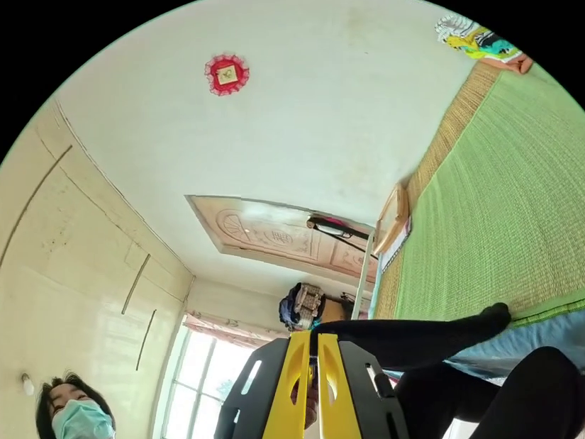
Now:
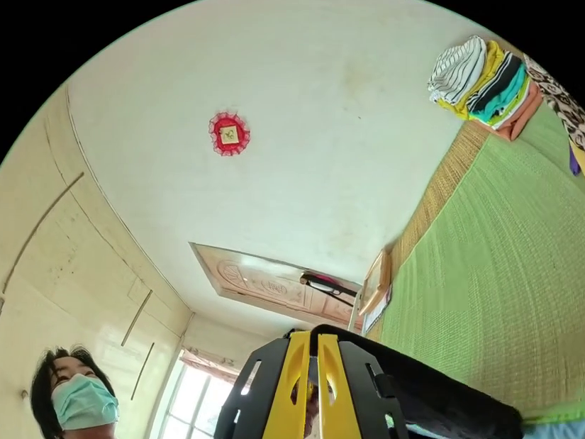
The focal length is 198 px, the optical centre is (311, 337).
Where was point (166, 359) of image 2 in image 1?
[169, 326]
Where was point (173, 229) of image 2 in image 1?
[168, 183]
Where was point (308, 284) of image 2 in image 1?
[316, 227]
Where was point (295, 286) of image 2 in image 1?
[301, 232]
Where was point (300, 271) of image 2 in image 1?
[307, 215]
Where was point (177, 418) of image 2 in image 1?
[184, 385]
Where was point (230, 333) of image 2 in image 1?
[233, 294]
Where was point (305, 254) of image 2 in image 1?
[313, 195]
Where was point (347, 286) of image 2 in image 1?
[358, 228]
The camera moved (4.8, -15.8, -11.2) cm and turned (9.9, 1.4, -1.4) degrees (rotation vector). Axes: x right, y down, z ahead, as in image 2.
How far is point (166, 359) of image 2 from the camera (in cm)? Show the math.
Match in image 1: (169, 326)
Lens distortion: too large to triangulate
Depth by eye ≈ 316.6 cm
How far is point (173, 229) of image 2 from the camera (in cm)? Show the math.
Match in image 1: (168, 183)
Lens distortion: too large to triangulate
Depth by eye ≈ 151.2 cm
